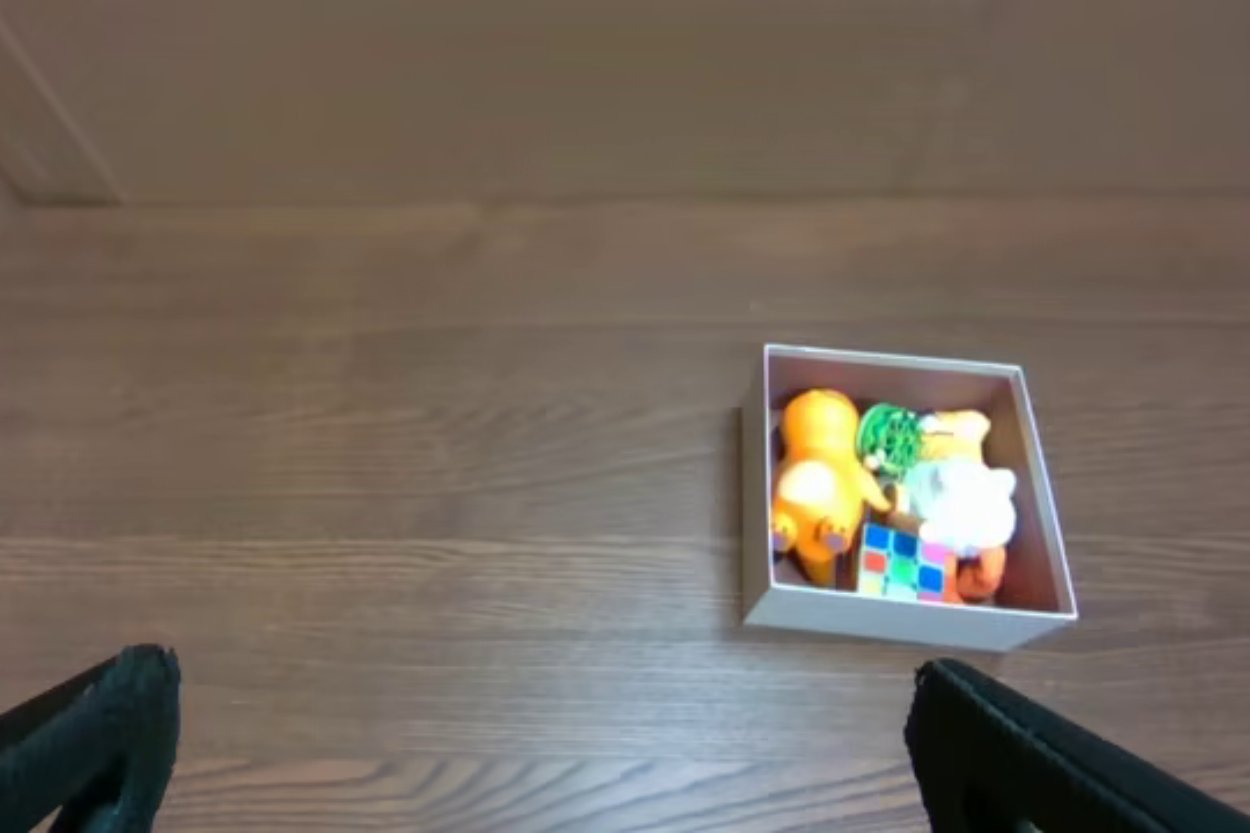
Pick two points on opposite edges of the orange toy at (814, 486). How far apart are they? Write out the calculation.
True span ≈ 8.1 cm
Edge pixels: (777, 481), (882, 495)
Apparent span = √((882 − 777)² + (495 − 481)²) = 106 px
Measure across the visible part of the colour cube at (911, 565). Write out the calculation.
True span ≈ 5.8 cm
Edge pixels: (861, 558), (945, 570)
Apparent span = √((945 − 861)² + (570 − 558)²) = 85 px
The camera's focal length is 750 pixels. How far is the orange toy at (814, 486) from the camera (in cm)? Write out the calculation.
Distance = focal length × true span / apparent span = 750 × 8.1 / 106 = 57.3 cm
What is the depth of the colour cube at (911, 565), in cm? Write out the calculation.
Distance = focal length × true span / apparent span = 750 × 5.8 / 85 = 51.2 cm
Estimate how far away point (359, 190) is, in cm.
77.5
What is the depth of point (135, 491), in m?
0.622
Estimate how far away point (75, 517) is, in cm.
61.2
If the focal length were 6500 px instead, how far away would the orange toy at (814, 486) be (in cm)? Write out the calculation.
Distance = focal length × true span / apparent span = 6500 × 8.1 / 106 = 496.7 cm
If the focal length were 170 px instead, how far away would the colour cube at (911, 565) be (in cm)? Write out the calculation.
Distance = focal length × true span / apparent span = 170 × 5.8 / 85 = 11.6 cm
